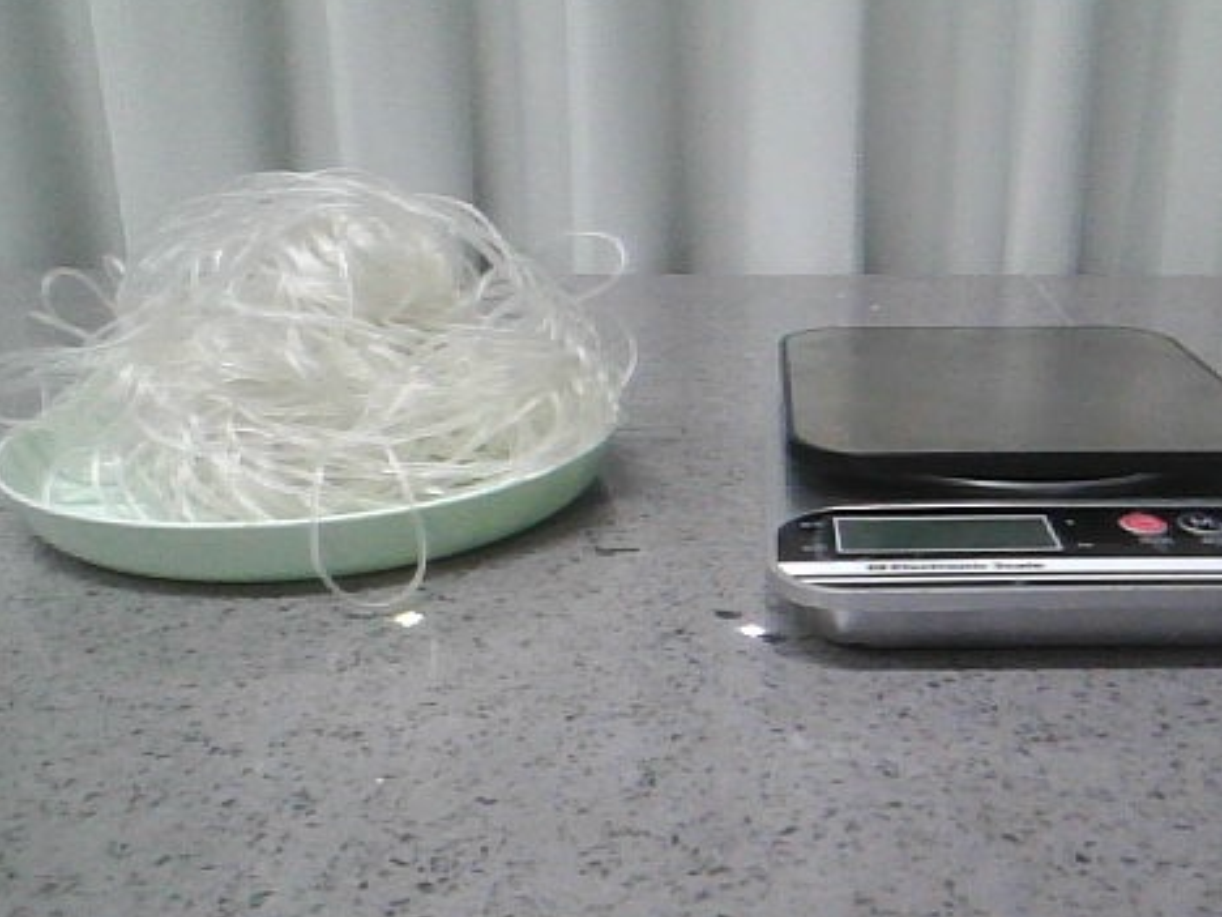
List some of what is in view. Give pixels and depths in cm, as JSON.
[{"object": "white translucent vermicelli bundle", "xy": [306, 346], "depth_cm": 34.3}, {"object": "white pleated curtain", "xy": [721, 131], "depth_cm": 80.4}, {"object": "pale green round plate", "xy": [249, 502], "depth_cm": 34.4}, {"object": "silver black kitchen scale", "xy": [1014, 487], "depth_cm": 34.3}]
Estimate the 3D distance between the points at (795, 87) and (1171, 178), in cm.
25.0
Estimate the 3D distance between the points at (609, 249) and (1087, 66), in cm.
30.5
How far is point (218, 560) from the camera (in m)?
0.33
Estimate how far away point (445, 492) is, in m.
0.35
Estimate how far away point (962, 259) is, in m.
0.82
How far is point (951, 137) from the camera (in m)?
0.80
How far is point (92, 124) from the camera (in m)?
0.83
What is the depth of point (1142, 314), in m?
0.83
